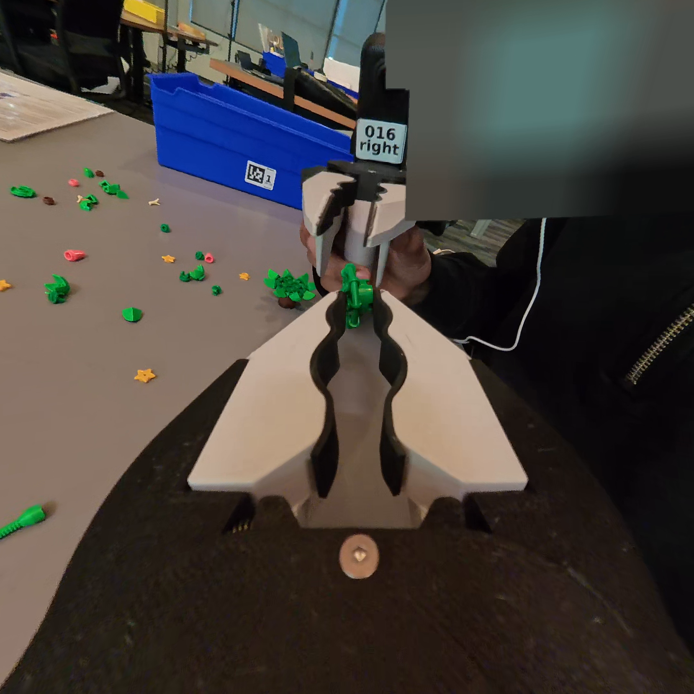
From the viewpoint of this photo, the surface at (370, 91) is 23.1 cm away.
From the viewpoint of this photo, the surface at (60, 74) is 156.1 cm away.
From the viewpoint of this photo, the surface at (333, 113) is 145.8 cm away.
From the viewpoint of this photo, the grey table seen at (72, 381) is 19.4 cm away.
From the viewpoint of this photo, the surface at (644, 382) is 17.8 cm away.
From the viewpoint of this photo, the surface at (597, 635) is 4.4 cm away.
